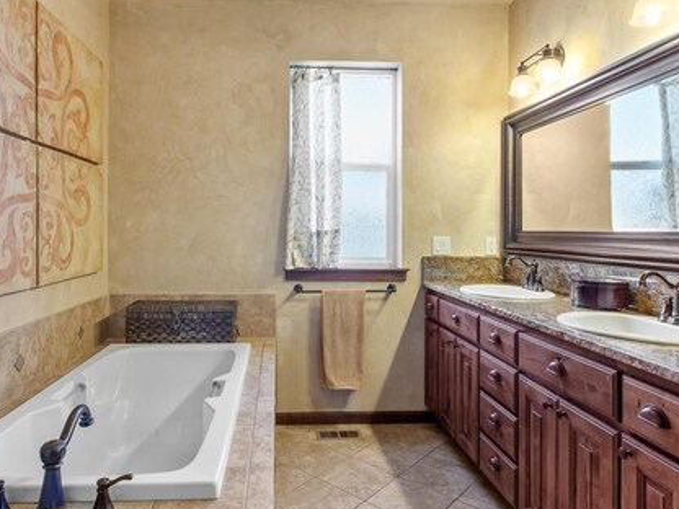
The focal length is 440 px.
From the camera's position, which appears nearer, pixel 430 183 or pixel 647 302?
pixel 647 302

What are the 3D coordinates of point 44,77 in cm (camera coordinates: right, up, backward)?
(-127, 76, -174)

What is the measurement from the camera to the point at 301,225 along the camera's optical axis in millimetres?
2702

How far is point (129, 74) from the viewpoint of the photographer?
2524 mm

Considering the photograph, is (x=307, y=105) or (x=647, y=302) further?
(x=307, y=105)

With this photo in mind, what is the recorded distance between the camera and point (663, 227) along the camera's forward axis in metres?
1.83

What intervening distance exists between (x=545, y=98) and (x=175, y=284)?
7.75 ft

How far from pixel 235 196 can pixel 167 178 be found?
43 cm

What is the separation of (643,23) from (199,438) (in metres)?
2.45

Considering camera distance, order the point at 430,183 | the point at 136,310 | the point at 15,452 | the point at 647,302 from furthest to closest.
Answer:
1. the point at 430,183
2. the point at 136,310
3. the point at 647,302
4. the point at 15,452

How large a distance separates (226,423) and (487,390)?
1.26m

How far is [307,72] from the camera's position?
2.69m

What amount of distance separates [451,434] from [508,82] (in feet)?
7.12

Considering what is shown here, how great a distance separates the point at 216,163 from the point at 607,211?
6.73 feet

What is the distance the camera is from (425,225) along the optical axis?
9.38 feet

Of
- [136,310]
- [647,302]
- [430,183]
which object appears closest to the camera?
[647,302]

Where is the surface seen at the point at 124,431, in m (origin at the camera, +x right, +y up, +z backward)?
(-0.99, -0.81, -1.99)

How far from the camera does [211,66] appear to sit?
259 cm

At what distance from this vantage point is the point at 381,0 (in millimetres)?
2685

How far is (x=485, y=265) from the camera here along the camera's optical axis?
2914 mm

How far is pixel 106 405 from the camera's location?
78.6 inches

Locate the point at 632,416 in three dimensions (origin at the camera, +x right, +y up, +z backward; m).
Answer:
(0.79, -0.44, -1.34)
